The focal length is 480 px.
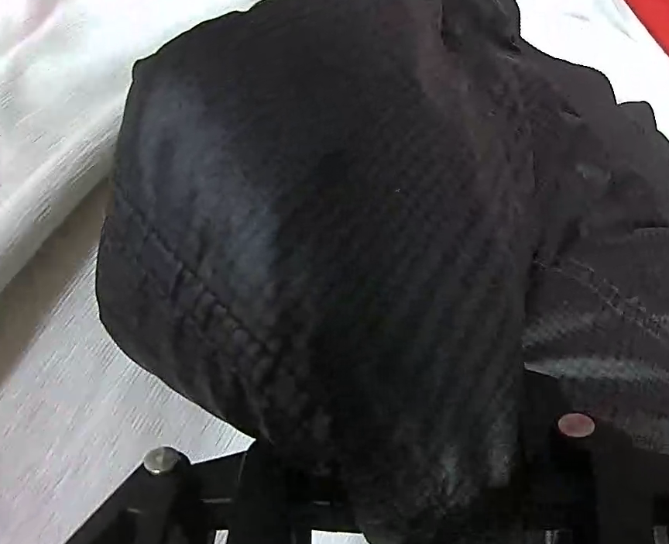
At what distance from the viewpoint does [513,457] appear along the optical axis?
0.076 meters

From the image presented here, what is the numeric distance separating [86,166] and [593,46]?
452mm

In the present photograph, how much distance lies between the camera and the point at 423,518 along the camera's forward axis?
2.86 inches

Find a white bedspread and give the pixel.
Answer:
(9, 30)

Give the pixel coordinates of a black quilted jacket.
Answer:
(357, 209)

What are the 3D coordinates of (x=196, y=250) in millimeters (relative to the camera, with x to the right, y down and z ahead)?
(-27, -4, 89)

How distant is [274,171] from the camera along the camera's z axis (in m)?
0.091

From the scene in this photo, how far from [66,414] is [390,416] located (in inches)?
4.11

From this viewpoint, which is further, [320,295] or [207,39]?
[207,39]

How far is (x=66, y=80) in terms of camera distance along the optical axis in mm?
158

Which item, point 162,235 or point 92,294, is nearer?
point 162,235

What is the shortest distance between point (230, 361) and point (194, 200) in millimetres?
31

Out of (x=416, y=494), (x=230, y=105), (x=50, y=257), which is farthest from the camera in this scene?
(x=50, y=257)

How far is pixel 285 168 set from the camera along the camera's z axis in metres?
0.091

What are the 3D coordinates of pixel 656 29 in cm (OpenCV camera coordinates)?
(47.1, -35.8, 52.0)

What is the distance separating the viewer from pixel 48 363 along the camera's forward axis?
12.8cm

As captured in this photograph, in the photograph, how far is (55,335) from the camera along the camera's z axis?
131mm

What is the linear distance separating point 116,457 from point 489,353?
0.112 m

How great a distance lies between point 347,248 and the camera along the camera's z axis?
8.6 cm
